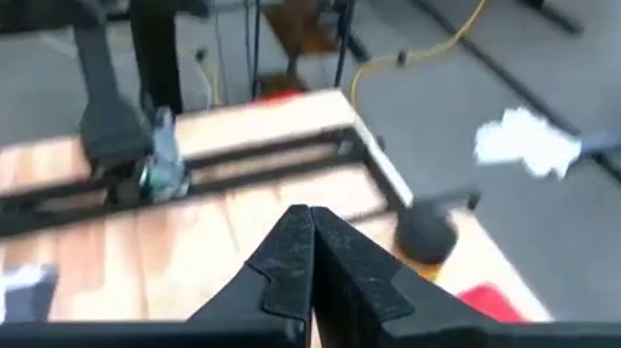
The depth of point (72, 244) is 605mm.
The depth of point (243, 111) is 831mm.
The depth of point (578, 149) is 1969mm.
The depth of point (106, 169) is 573mm.
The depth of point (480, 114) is 2173mm.
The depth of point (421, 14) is 2843mm.
